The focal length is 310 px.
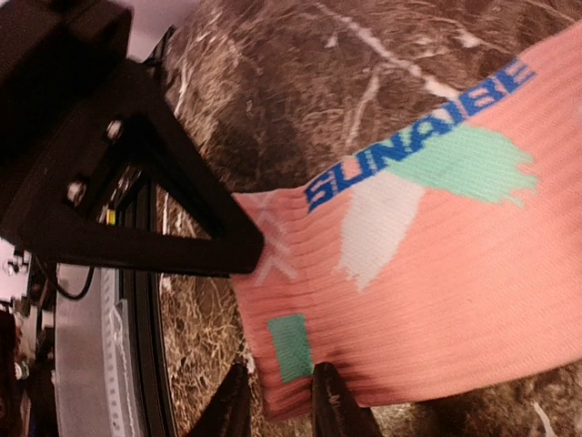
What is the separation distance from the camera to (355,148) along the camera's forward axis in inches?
4.53

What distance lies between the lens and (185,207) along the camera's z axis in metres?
0.116

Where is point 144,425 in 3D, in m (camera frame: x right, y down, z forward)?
(-0.099, 0.148, 0.175)

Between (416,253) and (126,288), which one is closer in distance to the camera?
(416,253)

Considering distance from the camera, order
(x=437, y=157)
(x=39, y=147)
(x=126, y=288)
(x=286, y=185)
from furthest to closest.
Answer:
(x=126, y=288), (x=286, y=185), (x=437, y=157), (x=39, y=147)

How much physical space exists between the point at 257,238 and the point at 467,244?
66mm

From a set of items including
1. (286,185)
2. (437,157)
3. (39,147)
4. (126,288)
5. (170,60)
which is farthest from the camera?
(170,60)

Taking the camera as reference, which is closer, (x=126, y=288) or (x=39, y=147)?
(x=39, y=147)

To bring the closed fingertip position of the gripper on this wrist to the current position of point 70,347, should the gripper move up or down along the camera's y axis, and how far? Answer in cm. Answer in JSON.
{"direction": "down", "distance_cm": 13.6}

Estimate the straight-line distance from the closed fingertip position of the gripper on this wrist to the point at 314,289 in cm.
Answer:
3.2

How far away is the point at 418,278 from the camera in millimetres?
80

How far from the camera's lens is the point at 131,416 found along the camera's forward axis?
18.1 centimetres

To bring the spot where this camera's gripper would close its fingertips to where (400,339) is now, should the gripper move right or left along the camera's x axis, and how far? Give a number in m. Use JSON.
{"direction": "right", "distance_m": 0.034}

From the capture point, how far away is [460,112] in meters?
0.080

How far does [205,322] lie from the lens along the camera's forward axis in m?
0.151

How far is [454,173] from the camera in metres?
0.078

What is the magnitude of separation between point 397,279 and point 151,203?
8.27 inches

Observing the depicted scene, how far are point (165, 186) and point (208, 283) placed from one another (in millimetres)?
63

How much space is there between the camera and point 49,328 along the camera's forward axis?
499mm

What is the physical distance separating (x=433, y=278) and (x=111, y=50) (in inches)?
4.29

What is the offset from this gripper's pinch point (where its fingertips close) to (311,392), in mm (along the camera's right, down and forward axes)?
(10, 7, 1)

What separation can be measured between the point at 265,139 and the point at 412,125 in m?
0.082

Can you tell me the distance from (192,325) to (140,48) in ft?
1.615

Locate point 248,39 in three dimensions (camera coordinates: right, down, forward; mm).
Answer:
(-25, -132, 202)

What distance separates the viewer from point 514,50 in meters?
0.076

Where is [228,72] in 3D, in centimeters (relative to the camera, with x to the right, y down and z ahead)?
(-3.9, -10.7, 20.7)

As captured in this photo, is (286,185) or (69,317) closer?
(286,185)
